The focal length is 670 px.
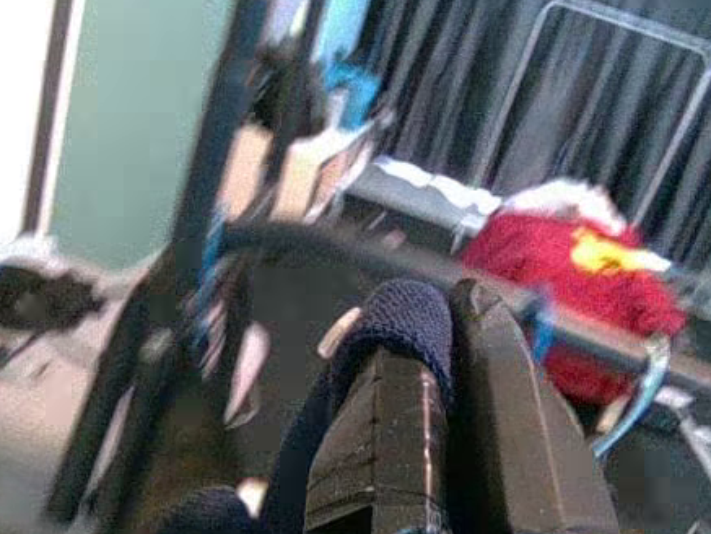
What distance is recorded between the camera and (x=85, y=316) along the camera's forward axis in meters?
1.112

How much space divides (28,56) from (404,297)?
1.191 meters

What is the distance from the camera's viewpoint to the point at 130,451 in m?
0.348

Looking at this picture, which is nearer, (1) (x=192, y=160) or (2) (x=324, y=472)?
(2) (x=324, y=472)

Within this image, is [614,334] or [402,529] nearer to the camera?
[402,529]

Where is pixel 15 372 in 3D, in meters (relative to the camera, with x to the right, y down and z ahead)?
(-0.488, 0.150, 0.954)

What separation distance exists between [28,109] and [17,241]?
237 millimetres

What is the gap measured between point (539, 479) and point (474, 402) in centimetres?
1.2

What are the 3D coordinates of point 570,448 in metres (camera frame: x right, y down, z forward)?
(0.023, 0.019, 0.071)

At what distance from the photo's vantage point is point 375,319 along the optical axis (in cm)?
8.0

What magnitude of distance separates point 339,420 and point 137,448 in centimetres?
30.4

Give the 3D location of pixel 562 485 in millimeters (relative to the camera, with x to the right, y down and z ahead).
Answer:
(20, 22, 66)

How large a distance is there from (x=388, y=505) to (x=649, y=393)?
323mm

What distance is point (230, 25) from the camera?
0.321 meters

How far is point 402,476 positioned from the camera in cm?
6.4

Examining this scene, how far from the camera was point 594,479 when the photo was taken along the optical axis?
0.070 metres

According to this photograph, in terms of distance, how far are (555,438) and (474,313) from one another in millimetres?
22

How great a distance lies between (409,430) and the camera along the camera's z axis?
0.068 meters

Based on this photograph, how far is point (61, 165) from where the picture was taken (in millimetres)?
1229

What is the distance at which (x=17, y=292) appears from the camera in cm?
106.6
